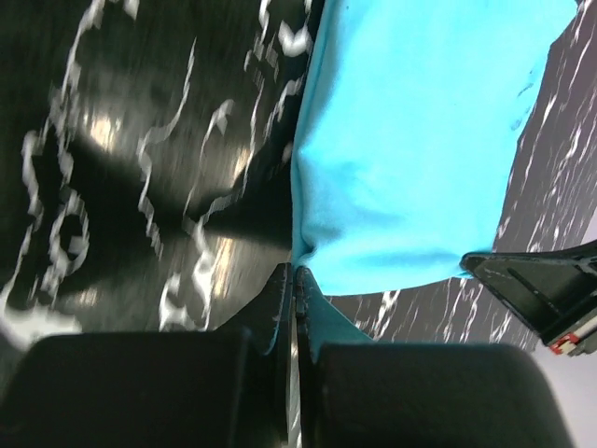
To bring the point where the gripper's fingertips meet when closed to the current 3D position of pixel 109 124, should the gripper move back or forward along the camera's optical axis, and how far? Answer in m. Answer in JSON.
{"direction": "back", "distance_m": 0.027}

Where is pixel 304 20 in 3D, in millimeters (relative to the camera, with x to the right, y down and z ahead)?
(2, -90, 156)

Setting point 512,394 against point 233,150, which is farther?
point 233,150

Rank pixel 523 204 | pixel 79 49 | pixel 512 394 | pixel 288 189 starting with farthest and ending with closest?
pixel 523 204 > pixel 288 189 > pixel 79 49 > pixel 512 394

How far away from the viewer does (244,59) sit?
0.14m

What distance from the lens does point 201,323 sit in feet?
0.57

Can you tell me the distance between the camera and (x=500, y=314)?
47.2 cm

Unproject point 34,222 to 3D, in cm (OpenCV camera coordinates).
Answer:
(-8.7, -0.2, 11.8)

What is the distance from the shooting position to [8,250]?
11.6cm

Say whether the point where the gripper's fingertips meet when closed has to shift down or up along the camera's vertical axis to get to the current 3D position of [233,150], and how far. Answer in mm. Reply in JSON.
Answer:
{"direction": "up", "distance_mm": 52}

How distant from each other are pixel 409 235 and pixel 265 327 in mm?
166

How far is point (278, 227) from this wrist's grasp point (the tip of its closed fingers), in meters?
0.04

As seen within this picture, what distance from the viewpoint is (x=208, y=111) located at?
14.3cm

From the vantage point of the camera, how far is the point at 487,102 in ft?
0.79

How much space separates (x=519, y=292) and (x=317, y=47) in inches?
9.94

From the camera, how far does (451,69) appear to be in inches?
8.23

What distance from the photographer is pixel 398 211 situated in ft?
0.71

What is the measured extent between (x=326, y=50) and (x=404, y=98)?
2.19 inches

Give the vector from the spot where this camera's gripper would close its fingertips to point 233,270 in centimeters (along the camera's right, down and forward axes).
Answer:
(-3.0, 0.1, 2.6)

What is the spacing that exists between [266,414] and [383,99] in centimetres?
16.5

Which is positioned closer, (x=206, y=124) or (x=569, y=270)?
(x=206, y=124)

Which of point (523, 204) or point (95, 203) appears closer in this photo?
point (95, 203)

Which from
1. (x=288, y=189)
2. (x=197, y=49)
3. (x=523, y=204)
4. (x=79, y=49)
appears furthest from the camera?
(x=523, y=204)

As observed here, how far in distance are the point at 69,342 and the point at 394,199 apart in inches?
7.64

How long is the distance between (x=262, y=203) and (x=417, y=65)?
0.11 meters

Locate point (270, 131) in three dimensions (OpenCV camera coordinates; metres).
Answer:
(-0.013, -0.043, 0.164)

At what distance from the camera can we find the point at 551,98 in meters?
0.35
